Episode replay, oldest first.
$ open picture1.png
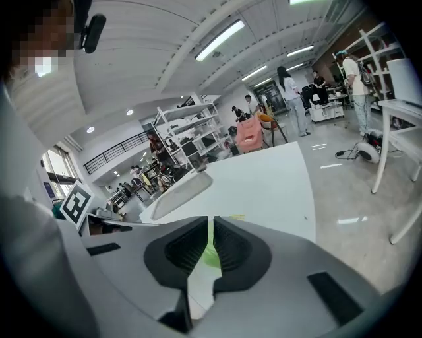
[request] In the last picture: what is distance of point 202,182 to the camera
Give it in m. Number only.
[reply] 0.502
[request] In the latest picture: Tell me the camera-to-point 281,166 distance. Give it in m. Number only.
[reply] 0.306
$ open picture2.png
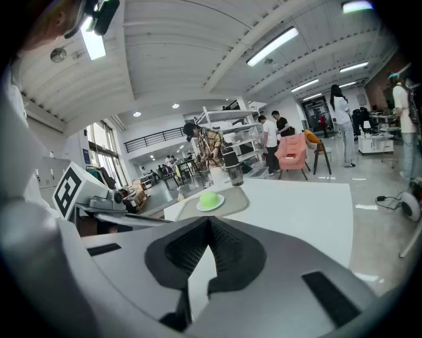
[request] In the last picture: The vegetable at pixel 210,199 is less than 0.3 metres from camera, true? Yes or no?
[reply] No
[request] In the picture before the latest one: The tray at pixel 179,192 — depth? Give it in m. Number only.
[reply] 0.551
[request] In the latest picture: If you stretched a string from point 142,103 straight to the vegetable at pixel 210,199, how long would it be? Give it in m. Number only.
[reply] 2.557
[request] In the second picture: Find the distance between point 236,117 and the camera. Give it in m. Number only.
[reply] 2.901
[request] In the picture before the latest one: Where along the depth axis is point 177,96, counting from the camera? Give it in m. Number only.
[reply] 2.820
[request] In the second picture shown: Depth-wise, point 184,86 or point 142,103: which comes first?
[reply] point 142,103
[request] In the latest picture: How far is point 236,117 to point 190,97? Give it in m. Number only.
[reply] 1.507
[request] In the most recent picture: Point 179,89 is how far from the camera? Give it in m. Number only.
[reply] 2.167
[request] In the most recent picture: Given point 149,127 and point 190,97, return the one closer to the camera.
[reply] point 190,97
